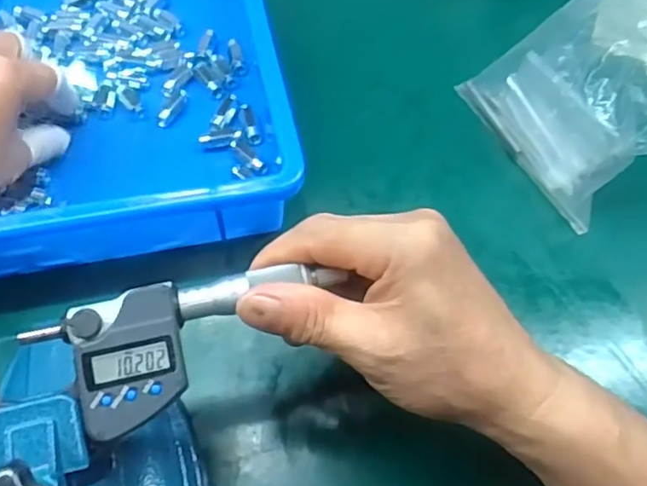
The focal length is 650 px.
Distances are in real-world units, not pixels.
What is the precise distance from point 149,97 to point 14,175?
11.5 cm

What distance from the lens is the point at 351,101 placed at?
466mm

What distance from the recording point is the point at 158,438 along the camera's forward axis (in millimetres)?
320

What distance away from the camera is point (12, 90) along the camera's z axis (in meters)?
0.34

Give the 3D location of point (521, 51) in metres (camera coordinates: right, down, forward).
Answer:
(0.133, -0.128, 0.432)

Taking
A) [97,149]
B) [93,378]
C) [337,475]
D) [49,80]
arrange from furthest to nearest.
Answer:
[97,149], [49,80], [337,475], [93,378]

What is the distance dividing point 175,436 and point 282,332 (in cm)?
9.5

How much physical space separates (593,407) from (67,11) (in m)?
0.44

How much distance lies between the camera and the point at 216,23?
48.6 centimetres

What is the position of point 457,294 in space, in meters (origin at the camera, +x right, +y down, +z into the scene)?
(0.055, 0.021, 0.266)

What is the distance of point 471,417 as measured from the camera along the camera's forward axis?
27.0 cm

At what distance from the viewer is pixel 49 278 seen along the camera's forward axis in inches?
15.88

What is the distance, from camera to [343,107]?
18.19 inches

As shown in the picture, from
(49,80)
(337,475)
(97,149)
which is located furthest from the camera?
(97,149)

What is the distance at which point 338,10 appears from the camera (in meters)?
0.54

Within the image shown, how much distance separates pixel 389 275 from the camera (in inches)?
10.55

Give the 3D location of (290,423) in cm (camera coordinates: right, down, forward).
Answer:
(-1.7, 9.5, 34.8)

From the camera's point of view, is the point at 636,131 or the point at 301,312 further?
the point at 636,131

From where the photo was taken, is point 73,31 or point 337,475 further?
point 73,31

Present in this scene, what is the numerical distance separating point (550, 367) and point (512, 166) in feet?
0.63

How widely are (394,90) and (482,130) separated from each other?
7.1cm

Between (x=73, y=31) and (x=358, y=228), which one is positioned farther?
(x=73, y=31)

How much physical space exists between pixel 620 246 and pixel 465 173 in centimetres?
10.7
